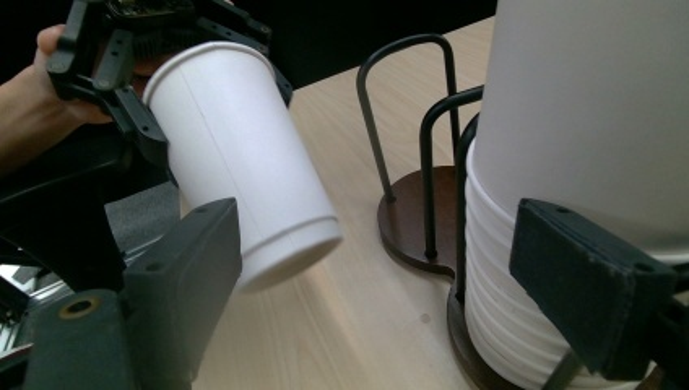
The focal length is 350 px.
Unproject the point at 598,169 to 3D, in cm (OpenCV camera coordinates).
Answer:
(6.3, -0.6, 8.7)

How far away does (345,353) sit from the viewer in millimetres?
218

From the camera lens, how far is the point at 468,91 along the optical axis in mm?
165

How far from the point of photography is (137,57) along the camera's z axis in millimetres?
207

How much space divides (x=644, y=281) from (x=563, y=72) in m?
0.049

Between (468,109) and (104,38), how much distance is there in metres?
0.330

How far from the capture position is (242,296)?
0.268 metres

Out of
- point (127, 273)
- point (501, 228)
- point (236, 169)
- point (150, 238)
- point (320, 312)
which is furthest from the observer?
point (150, 238)

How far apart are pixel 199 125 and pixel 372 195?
0.184 m

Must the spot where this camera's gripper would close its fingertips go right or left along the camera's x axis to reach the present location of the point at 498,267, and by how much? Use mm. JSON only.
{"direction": "right", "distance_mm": 49}

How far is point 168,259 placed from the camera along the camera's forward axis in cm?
6.7

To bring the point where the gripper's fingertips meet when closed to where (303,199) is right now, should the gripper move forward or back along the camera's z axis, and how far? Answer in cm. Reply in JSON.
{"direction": "forward", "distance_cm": 5.2}

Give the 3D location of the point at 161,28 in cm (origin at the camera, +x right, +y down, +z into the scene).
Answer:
(-11.0, -10.1, 21.3)

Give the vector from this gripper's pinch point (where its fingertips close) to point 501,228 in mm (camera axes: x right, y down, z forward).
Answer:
(44, 5, 6)

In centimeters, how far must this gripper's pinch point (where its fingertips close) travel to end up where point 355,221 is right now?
18.8

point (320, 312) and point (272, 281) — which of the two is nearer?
point (272, 281)

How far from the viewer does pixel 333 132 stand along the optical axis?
419 millimetres

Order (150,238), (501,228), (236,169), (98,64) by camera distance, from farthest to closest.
(150,238) → (98,64) → (236,169) → (501,228)

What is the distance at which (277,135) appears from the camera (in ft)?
0.563

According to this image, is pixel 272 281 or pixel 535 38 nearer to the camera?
pixel 535 38

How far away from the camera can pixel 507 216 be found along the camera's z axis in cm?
10.3

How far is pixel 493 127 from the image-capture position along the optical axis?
0.360ft

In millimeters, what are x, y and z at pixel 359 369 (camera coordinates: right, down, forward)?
(10, 104, 209)

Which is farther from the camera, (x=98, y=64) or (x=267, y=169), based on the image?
(x=98, y=64)

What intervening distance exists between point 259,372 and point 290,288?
6.1cm

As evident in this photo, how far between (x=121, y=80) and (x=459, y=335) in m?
0.233

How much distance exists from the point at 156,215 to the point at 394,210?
144.2cm
